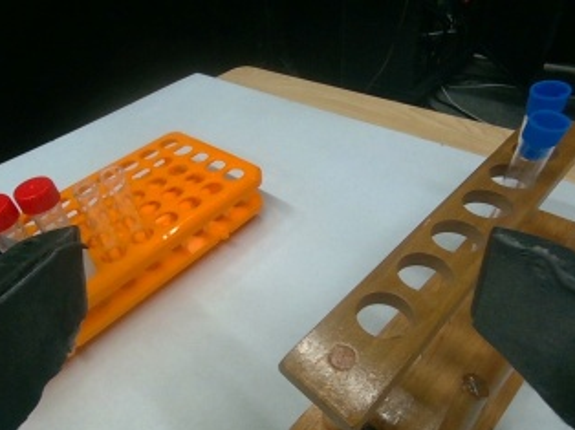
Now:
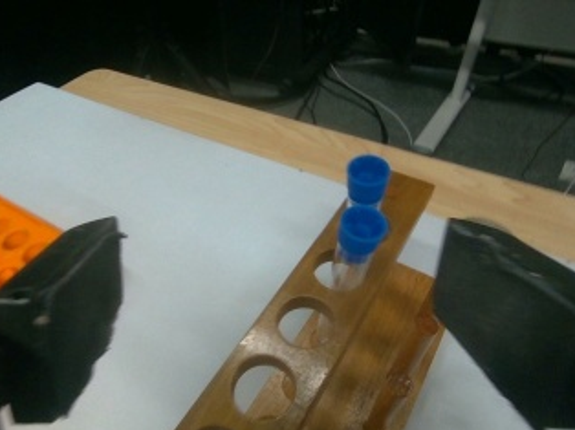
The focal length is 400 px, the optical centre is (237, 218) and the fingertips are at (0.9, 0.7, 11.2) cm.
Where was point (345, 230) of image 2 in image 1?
[533, 124]
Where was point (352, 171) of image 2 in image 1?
[536, 90]
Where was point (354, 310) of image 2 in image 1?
[528, 199]
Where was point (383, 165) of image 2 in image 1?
[564, 88]
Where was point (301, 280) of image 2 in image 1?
[478, 180]
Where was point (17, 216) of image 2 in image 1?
[213, 151]
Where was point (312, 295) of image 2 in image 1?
[490, 189]
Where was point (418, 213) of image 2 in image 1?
out of view
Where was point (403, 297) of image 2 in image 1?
[554, 236]
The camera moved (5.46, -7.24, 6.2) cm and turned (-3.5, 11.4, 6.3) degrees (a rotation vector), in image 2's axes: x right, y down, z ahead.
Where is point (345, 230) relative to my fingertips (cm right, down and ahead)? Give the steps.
Match in image 1: (533, 124)
Lens distortion: small
Corrected for the turn = (533, 124) rotated by (3.5, -11.4, -6.3) degrees = (417, 85)
Shift in y = 85 - 230 = -145 px
Pixels from centre = 85 - 218 = -133 px
Depth = (focal length · move down - pixels from centre · move ahead) / shift = (400 · (-7.24) - (-133) · 6.2) / (-145) = (-2896 - (-824.6)) / (-145) = -2071.4 / (-145) = 14.3 cm
Right of the camera = (x - centre x) · depth / focal length = (345 - 237) · 14.3 / 400 = 3.9 cm
Down from the camera = (y - centre y) · depth / focal length = (230 - 218) · 14.3 / 400 = 0.4 cm
Offset = (right, down, depth) - fingertips = (3.9, 0.4, 14.3) - (0.9, 0.7, 11.2) = (3.0, -0.3, 3.1) cm
Between the fingers? no
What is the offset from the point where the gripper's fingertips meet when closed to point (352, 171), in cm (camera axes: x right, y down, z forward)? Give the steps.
Match in image 1: (536, 90)
Lens distortion: small
Corrected for the turn = (536, 90) rotated by (3.5, -11.4, -6.3) degrees = (417, 53)
Shift in y = 53 - 171 = -118 px
Pixels from centre = 53 - 218 = -165 px
Depth = (focal length · move down - pixels from centre · move ahead) / shift = (400 · (-7.24) - (-165) · 6.2) / (-118) = (-2896 - (-1023)) / (-118) = -1873 / (-118) = 15.9 cm
Right of the camera = (x - centre x) · depth / focal length = (352 - 237) · 15.9 / 400 = 4.6 cm
Down from the camera = (y - centre y) · depth / focal length = (171 - 218) · 15.9 / 400 = -1.9 cm
Offset = (right, down, depth) - fingertips = (4.6, -1.9, 15.9) - (0.9, 0.7, 11.2) = (3.7, -2.6, 4.7) cm
Between the fingers? no
